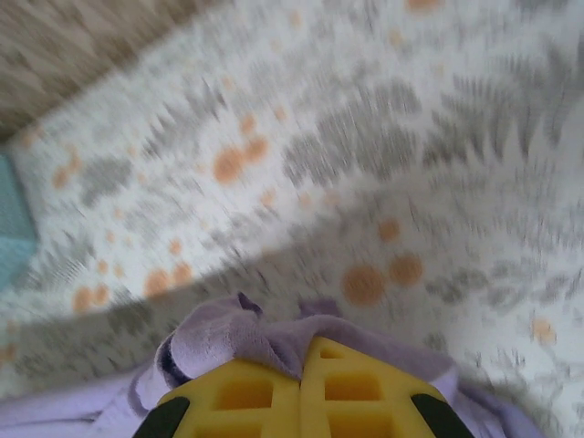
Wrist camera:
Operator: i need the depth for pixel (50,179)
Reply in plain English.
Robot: Pixel (50,179) lies at roughly 0.620 m from the camera.
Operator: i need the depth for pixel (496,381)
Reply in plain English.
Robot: Pixel (496,381) lies at roughly 0.258 m from the camera.
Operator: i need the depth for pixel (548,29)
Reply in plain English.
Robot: Pixel (548,29) lies at roughly 0.302 m from the camera.
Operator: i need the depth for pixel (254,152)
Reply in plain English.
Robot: Pixel (254,152) lies at roughly 0.420 m from the camera.
